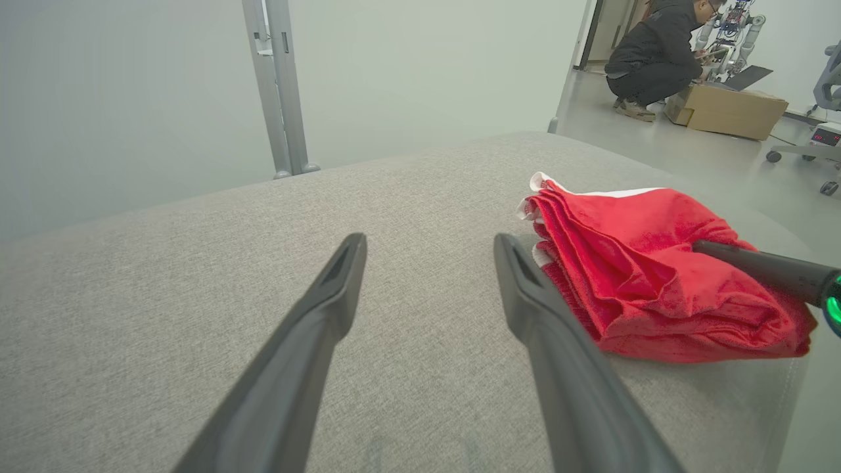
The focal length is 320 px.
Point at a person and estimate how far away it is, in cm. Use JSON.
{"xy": [657, 52], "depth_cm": 226.4}
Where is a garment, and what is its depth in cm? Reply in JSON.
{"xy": [657, 276], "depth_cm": 20.2}
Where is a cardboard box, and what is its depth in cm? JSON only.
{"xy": [728, 109], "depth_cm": 239.0}
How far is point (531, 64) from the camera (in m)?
1.034
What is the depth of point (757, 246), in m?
0.350
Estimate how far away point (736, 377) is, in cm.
21.7
